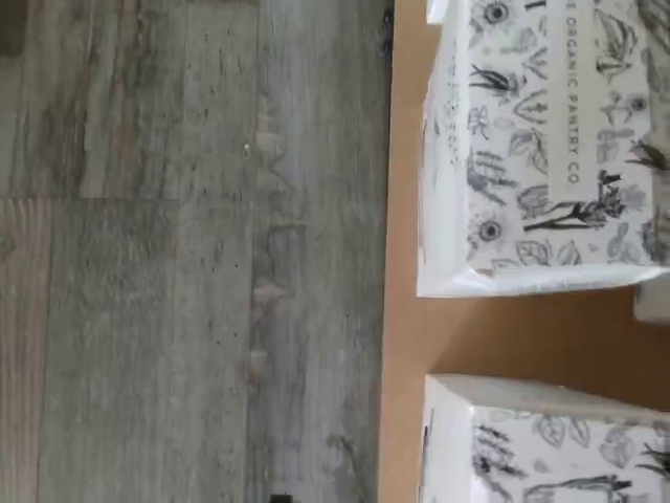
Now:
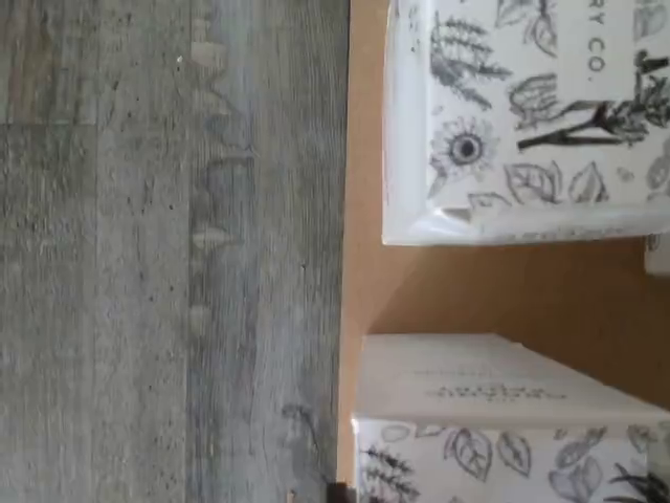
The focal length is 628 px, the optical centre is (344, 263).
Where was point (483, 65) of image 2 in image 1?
[500, 179]
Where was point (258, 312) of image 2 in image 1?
[307, 355]
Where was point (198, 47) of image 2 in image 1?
[262, 136]
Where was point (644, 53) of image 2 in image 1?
[604, 172]
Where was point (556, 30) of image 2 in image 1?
[547, 158]
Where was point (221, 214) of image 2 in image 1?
[278, 272]
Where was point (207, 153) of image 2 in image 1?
[267, 222]
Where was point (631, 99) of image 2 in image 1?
[596, 200]
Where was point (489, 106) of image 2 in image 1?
[505, 204]
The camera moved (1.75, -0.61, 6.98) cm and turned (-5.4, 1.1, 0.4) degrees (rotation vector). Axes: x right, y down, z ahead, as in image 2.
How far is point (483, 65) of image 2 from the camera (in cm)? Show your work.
Match in image 1: (500, 179)
Lens distortion: small
With the camera's turn undone = (500, 179) rotated by (5.4, -1.1, -0.4) degrees = (489, 117)
Disparity in y = 117 - 65 = 52 px
Pixels from centre = 117 - 263 = -146 px
Depth = (focal length * move down - pixels from centre * move ahead) / disparity = (628 * (-0.61) - (-146) * 6.98) / 52 = (-383.08 - (-1019.08)) / 52 = 636 / 52 = 12.2 cm
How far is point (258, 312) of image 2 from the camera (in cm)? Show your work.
Match in image 1: (307, 355)
Lens distortion: small
With the camera's turn undone = (307, 355) rotated by (5.4, -1.1, -0.4) degrees = (296, 296)
Disparity in x = 296 - 258 = 38 px
Pixels from centre = 296 - 344 = -48 px
Depth = (focal length * move right - pixels from centre * move ahead) / disparity = (628 * 1.75 - (-48) * 6.98) / 38 = (1099 - (-335.04)) / 38 = 1434.04 / 38 = 37.7 cm
